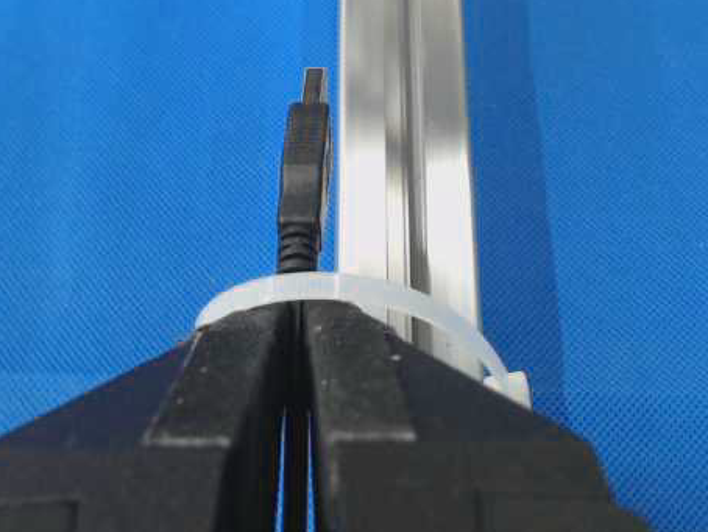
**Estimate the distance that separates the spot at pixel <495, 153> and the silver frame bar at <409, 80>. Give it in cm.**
About 3.2 cm

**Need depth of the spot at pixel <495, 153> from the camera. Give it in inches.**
About 10.6 in

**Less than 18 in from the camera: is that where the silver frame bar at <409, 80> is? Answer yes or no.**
Yes

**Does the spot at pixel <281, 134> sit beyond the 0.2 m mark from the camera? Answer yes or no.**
Yes

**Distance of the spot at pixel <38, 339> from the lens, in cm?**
About 24.1 cm

